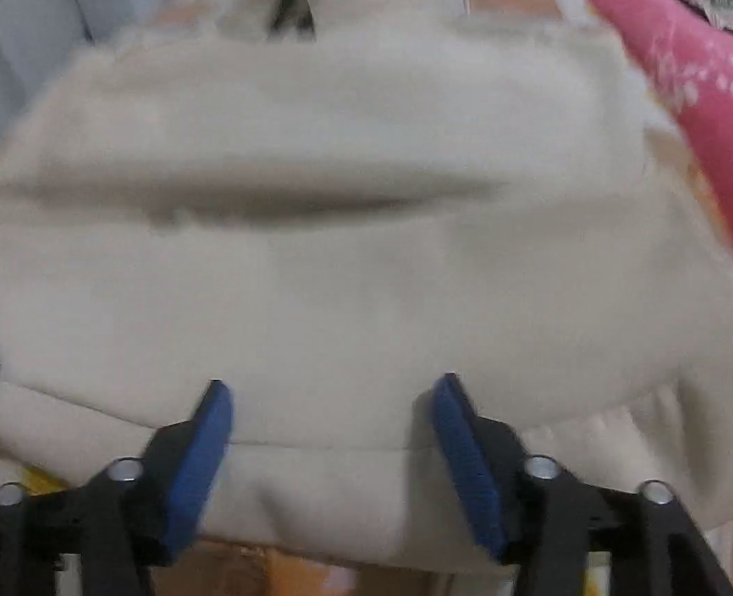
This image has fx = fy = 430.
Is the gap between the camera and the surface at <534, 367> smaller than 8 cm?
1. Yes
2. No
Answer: 2.
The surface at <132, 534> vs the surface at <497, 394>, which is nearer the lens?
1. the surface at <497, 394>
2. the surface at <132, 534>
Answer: 2.
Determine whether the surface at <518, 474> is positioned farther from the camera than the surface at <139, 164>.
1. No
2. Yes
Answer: 1.
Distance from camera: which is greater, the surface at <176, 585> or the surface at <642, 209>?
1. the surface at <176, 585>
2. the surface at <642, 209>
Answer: 2.
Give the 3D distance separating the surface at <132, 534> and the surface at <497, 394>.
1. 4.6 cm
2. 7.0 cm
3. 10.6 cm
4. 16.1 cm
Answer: 3.
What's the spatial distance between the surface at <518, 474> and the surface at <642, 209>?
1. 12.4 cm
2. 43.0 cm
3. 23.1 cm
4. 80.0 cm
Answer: 1.
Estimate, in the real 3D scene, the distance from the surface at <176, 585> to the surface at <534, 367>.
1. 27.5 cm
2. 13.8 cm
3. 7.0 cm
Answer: 2.
